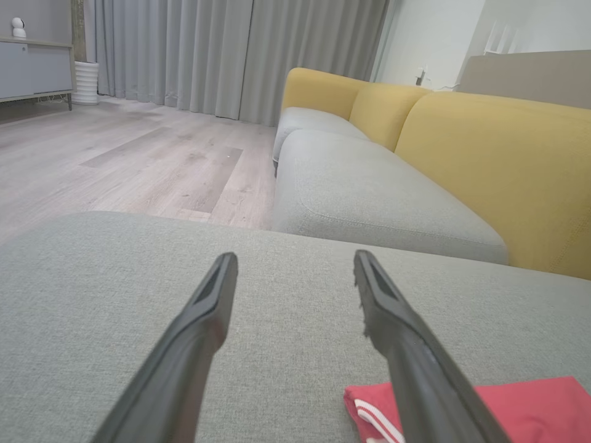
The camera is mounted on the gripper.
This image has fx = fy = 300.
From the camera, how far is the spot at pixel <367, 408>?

194mm

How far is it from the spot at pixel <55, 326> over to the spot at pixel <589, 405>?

448mm

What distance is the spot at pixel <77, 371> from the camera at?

206mm

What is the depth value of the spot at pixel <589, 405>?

230mm

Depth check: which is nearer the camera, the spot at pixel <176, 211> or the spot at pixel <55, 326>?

The spot at pixel <55, 326>

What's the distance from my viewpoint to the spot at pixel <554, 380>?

252mm

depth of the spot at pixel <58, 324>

239mm

